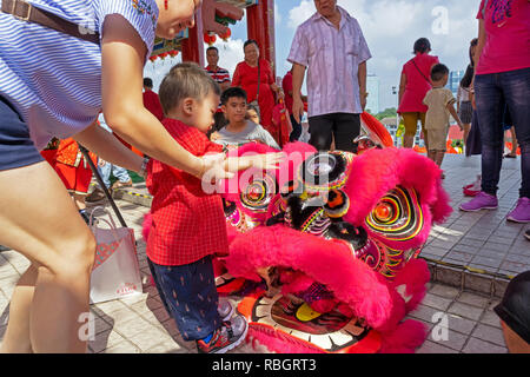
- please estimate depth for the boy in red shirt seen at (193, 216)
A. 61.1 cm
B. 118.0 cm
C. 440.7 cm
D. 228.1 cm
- B
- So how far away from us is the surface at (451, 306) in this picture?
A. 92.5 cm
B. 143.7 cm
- B
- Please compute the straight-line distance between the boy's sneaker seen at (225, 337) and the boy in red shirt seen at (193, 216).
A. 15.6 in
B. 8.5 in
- A
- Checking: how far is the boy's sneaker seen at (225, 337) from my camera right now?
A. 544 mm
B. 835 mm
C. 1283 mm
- C
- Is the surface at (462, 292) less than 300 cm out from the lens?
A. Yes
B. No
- A
